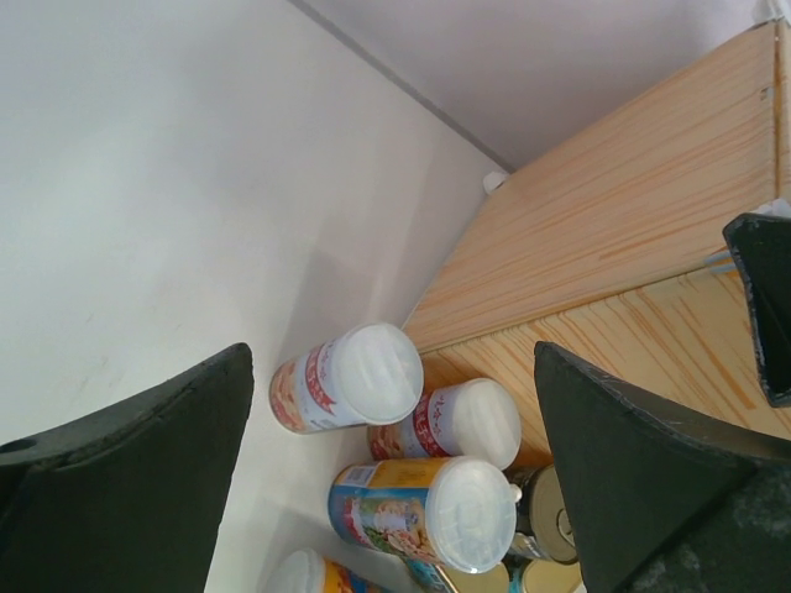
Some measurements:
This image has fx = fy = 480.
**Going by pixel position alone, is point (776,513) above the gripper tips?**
no

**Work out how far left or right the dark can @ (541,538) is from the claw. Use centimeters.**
right: 10.7 centimeters

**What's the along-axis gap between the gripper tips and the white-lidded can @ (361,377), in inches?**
2.8 inches

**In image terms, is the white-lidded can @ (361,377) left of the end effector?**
yes

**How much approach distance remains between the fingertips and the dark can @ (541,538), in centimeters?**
0.7 centimeters

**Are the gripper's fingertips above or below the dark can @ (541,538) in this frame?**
above

